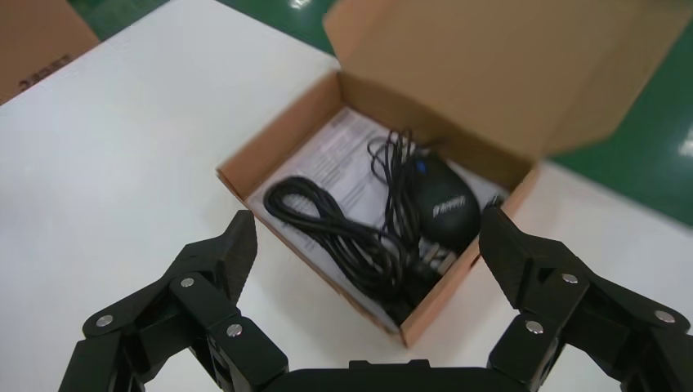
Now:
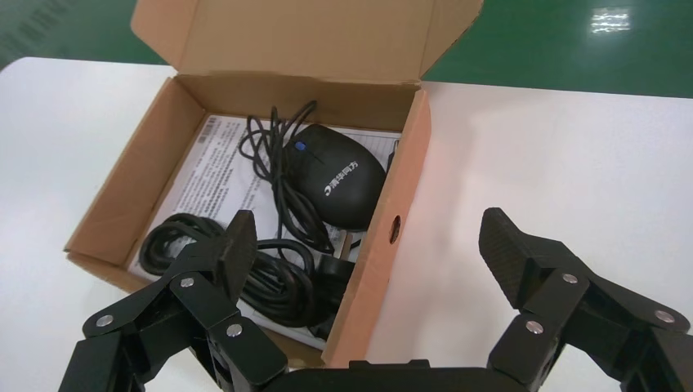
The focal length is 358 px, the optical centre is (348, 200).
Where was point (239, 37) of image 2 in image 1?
[403, 63]
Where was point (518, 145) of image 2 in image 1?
[590, 236]
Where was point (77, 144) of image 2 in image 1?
[222, 83]
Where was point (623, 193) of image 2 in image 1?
hidden
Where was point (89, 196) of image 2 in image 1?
[222, 129]
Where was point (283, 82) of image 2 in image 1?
[425, 112]
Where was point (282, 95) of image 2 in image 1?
[416, 120]
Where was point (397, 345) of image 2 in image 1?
[441, 344]
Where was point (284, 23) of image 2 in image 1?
[445, 68]
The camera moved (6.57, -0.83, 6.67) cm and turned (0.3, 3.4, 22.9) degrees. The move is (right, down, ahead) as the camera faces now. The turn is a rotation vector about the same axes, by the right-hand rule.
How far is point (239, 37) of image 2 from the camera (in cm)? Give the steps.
In image 1: (403, 63)
Lens distortion: small
Without the rotation = (403, 63) rotated by (-0.3, -3.4, -22.9) degrees = (325, 59)
Parallax in x = 325 - 239 = 86 px
Pixels from centre = 325 - 348 = -23 px
Depth = (focal length · move right - pixels from centre · move ahead) / parallax = (358 · 6.57 - (-23) · 6.67) / 86 = (2352.06 - (-153.41)) / 86 = 2505.47 / 86 = 29.1 cm
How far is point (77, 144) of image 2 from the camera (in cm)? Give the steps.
In image 1: (222, 83)
Lens distortion: small
Without the rotation = (222, 83) rotated by (-0.3, -3.4, -22.9) degrees = (162, 146)
Parallax in x = 162 - 77 = 85 px
Pixels from centre = 162 - 348 = -186 px
Depth = (focal length · move right - pixels from centre · move ahead) / parallax = (358 · 6.57 - (-186) · 6.67) / 85 = (2352.06 - (-1240.62)) / 85 = 3592.68 / 85 = 42.3 cm
